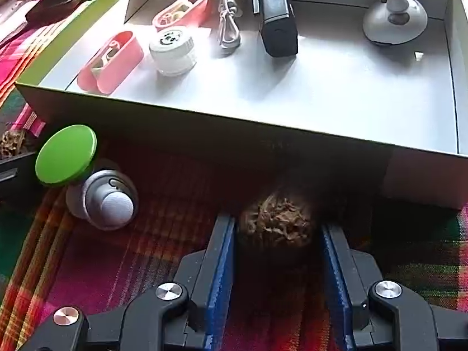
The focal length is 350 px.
Operator: Which side of centre, right or left, is the only one the part of the box near x=392, y=121 is present in?
Robot: Right
Operator: Dragging the box near x=392, y=121 to the left in the image: toward the centre or away from the centre?
Robot: Toward the centre
